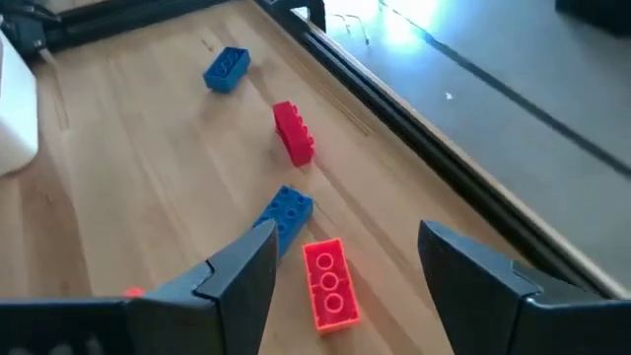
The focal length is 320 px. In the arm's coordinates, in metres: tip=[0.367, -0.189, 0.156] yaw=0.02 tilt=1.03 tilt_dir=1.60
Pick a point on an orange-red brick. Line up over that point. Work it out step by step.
Orange-red brick: at (330, 284)
Spot straight below the gripper: (338, 340)
Error right in the image ≈ -0.005 m
Error up in the image ≈ 0.035 m
Image right, in the arm's axes = (cos(yaw), sin(yaw)) = (cos(0.02), sin(0.02)) = (1.000, 0.020)
Image up, in the arm's axes = (-sin(yaw), cos(yaw)) = (-0.020, 1.000)
Move = error right × image right + error up × image up = -0.005 × (1.000, 0.020) + 0.035 × (-0.020, 1.000) = (-0.006, 0.035) m
New position = tip + move = (0.367, -0.189) + (-0.006, 0.035) = (0.361, -0.154) m
Distance to move = √((-0.006)² + 0.035²) = 0.036 m
Already lined up (within 0.02 m)? 0.036 ≥ 0.02, so no
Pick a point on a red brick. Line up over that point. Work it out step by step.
Red brick: at (293, 133)
Spot straight below the gripper: (338, 340)
Error right in the image ≈ -0.040 m
Error up in the image ≈ 0.182 m
Image right, in the arm's axes = (cos(yaw), sin(yaw)) = (cos(0.02), sin(0.02)) = (1.000, 0.020)
Image up, in the arm's axes = (-sin(yaw), cos(yaw)) = (-0.020, 1.000)
Move = error right × image right + error up × image up = -0.040 × (1.000, 0.020) + 0.182 × (-0.020, 1.000) = (-0.044, 0.181) m
New position = tip + move = (0.367, -0.189) + (-0.044, 0.181) = (0.323, -0.008) m
Distance to move = √((-0.044)² + 0.181²) = 0.186 m
Already lined up (within 0.02 m)? 0.186 ≥ 0.02, so no
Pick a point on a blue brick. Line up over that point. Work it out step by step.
Blue brick: at (284, 216)
Spot straight below the gripper: (338, 340)
Error right in the image ≈ -0.045 m
Error up in the image ≈ 0.093 m
Image right, in the arm's axes = (cos(yaw), sin(yaw)) = (cos(0.02), sin(0.02)) = (1.000, 0.020)
Image up, in the arm's axes = (-sin(yaw), cos(yaw)) = (-0.020, 1.000)
Move = error right × image right + error up × image up = -0.045 × (1.000, 0.020) + 0.093 × (-0.020, 1.000) = (-0.047, 0.092) m
New position = tip + move = (0.367, -0.189) + (-0.047, 0.092) = (0.320, -0.097) m
Distance to move = √((-0.047)² + 0.092²) = 0.103 m
Already lined up (within 0.02 m)? 0.103 ≥ 0.02, so no
